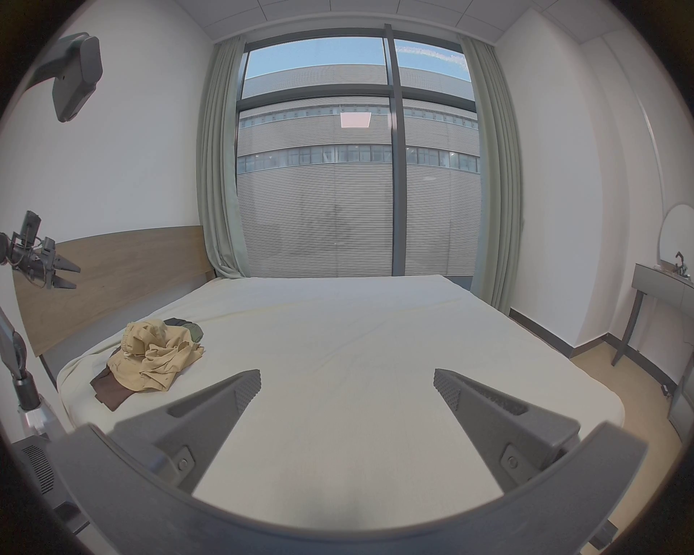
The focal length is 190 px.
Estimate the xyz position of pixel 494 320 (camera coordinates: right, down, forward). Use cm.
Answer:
(66.7, 18.8, 69.3)

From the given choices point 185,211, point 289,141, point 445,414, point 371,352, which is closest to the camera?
point 445,414

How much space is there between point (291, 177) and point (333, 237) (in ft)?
2.022

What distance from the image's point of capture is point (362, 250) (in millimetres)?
1565

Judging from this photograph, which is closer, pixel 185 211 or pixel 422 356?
pixel 422 356

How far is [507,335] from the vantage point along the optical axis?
570 millimetres

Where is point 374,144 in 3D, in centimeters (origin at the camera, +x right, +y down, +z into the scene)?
(23.4, -110.3, 133.6)

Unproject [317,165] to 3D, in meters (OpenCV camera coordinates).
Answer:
(-0.230, -0.915, 1.373)

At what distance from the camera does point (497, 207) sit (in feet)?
3.841

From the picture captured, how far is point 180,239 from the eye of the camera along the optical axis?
1.061 metres

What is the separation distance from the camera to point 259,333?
2.227ft

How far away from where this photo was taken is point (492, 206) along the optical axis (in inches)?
46.41

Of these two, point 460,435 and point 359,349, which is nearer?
point 460,435

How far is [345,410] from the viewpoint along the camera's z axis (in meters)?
0.367

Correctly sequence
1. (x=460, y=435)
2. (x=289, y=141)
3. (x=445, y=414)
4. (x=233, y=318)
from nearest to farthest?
(x=460, y=435), (x=445, y=414), (x=233, y=318), (x=289, y=141)

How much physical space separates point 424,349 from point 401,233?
3.396ft

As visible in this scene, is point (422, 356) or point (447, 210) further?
point (447, 210)

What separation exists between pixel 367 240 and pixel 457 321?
101.1cm

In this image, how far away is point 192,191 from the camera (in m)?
1.190

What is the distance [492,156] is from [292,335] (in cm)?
185.1

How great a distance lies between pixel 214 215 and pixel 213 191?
194 mm

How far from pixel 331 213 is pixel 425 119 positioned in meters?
1.139

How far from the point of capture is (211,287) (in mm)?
1198
